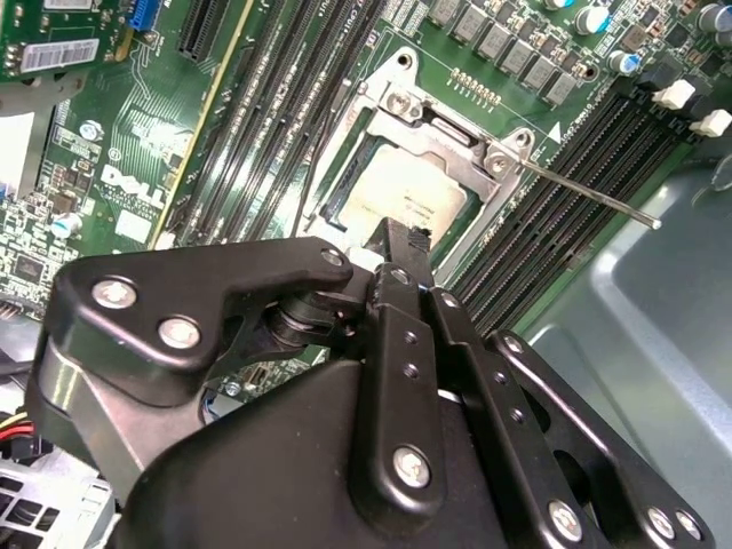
the spot at x=156, y=307 to the chip near x=395, y=190 dist: 12.6 centimetres
straight-line distance the spot at x=615, y=161 to the spot at x=240, y=118: 14.9 centimetres
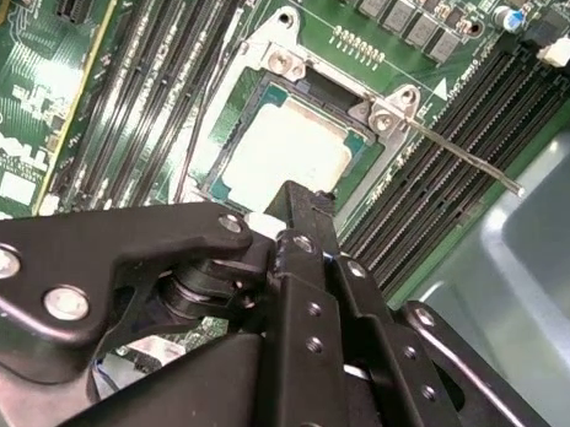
the spot at x=42, y=101 to the locking lever near x=463, y=156 dist: 16.9 centimetres
straight-line distance the spot at x=539, y=268 to the spot at x=254, y=91: 12.8 centimetres
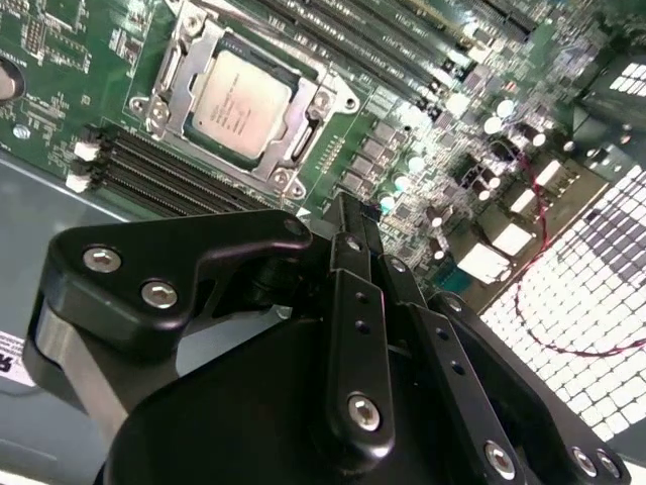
the cpu cover near x=174, y=74 to the spot at x=106, y=214 dist: 9.2 centimetres
straight-line distance the spot at x=506, y=176 to the spot at x=395, y=14: 10.1 centimetres
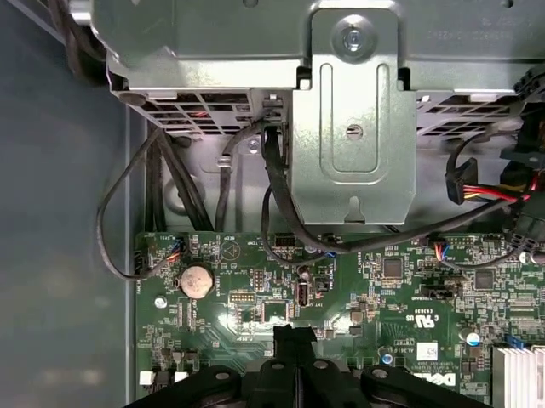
the motherboard near x=375, y=297 to the spot at x=482, y=278 dist: 6.9 centimetres
straight-line distance the spot at x=37, y=315 to the spot at x=344, y=51: 15.6 centimetres
